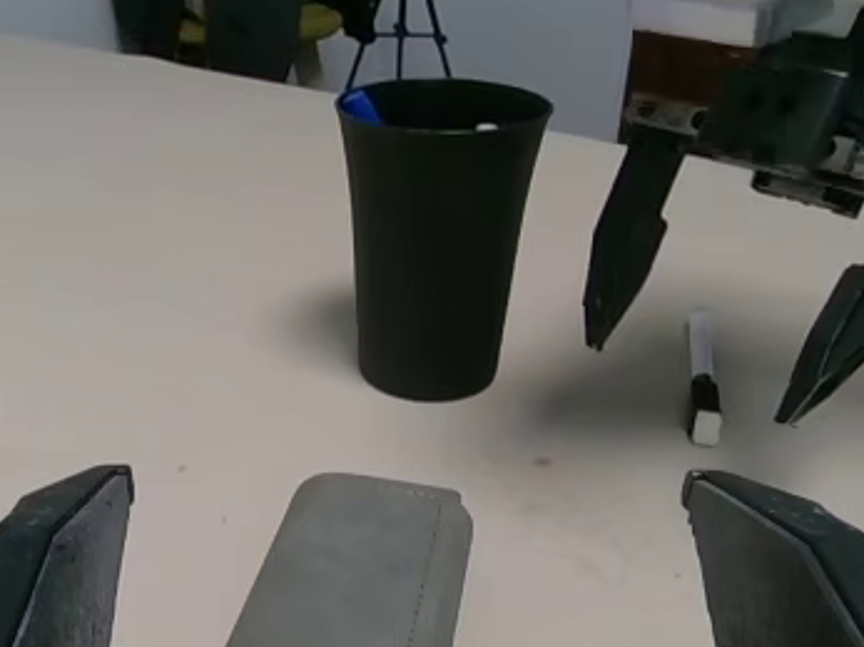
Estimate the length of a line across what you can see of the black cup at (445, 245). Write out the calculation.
True size ≈ 13.2 cm
Endpoints: (445, 80), (445, 399)
Size in pixels = 399 − 80 = 319 px
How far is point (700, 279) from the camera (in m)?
0.50
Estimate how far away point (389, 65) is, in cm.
242.6
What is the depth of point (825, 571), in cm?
9.0
